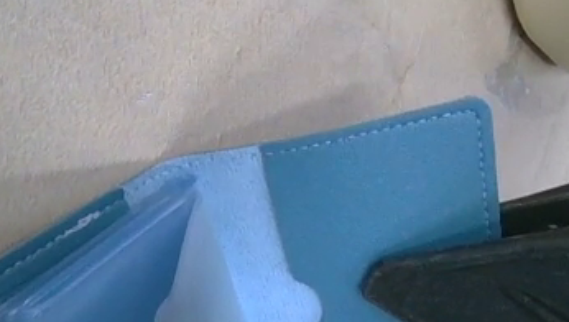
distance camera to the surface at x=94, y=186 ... 6.9 inches
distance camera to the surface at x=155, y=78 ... 7.4 inches
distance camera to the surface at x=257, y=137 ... 8.4 inches
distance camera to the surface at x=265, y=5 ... 8.3 inches
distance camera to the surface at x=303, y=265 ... 7.6 inches
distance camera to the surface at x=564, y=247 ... 6.7 inches
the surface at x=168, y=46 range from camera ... 7.4 inches
